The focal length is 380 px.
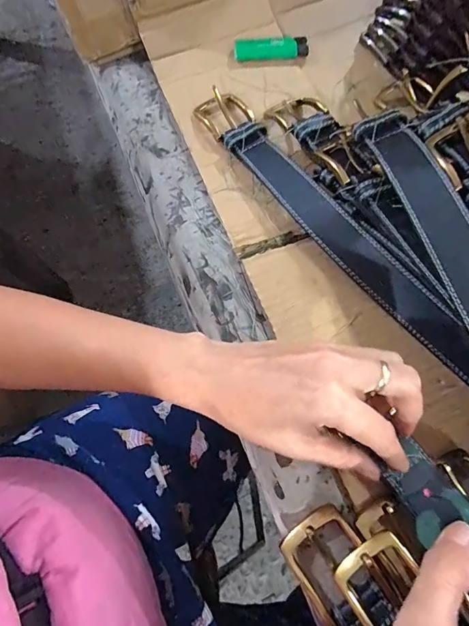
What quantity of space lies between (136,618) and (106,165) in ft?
4.408

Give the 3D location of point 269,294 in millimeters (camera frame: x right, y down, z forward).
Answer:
(29, -15, 313)

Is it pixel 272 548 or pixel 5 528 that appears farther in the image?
pixel 272 548

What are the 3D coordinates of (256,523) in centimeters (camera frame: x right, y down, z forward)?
(5.5, 52.1, 94.6)

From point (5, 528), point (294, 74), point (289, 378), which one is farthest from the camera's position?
point (294, 74)

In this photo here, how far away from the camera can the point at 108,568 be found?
0.823 ft

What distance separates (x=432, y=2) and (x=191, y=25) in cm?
24.5

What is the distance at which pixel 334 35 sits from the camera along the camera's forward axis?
434mm

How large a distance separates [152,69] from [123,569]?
0.473 meters

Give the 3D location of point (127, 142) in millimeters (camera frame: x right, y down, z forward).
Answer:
(-113, -180, 403)

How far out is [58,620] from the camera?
0.744ft

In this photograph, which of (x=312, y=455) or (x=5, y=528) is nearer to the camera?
(x=312, y=455)

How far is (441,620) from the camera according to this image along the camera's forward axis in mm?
161

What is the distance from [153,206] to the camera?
373mm

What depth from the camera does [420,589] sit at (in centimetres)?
17.2

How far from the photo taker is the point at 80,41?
0.450 meters

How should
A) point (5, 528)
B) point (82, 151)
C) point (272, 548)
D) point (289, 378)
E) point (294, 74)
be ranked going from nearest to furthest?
point (289, 378) → point (5, 528) → point (294, 74) → point (272, 548) → point (82, 151)

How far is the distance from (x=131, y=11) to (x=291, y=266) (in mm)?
337

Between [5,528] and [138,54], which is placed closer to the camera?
[5,528]

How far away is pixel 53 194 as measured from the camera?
53.22 inches

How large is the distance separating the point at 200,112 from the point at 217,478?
0.378 meters

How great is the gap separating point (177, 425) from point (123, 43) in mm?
434

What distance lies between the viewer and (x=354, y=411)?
199mm
